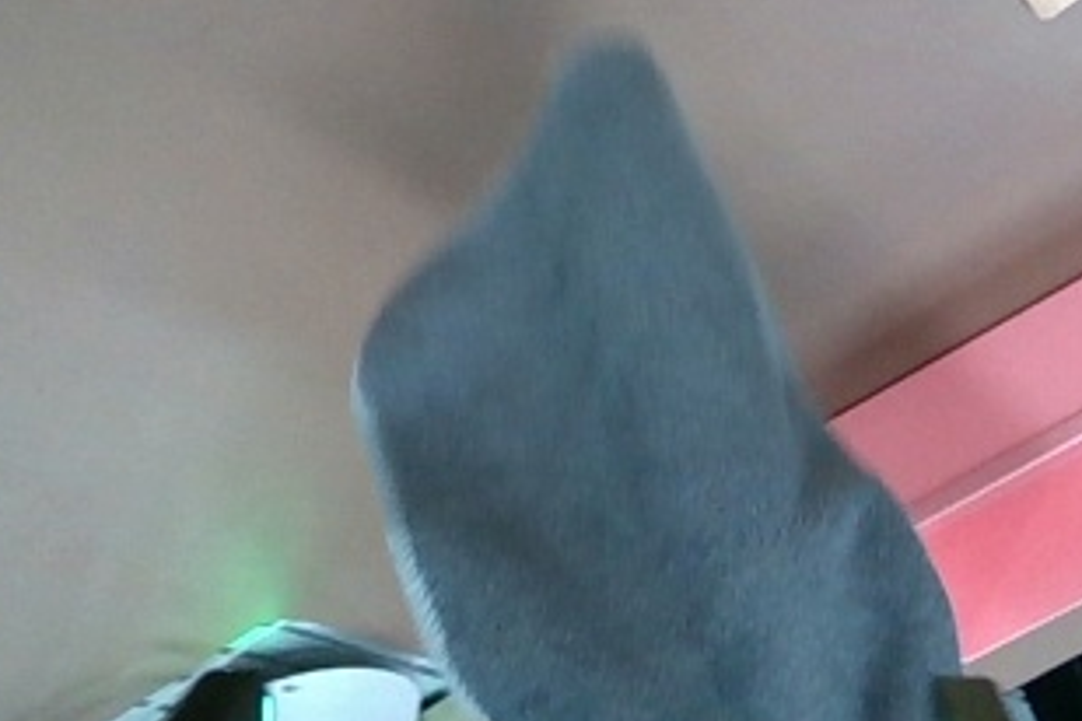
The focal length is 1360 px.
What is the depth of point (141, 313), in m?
0.661
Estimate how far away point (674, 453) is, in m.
0.290
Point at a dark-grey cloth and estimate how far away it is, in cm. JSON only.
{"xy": [656, 575], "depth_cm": 27.8}
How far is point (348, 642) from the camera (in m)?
0.955
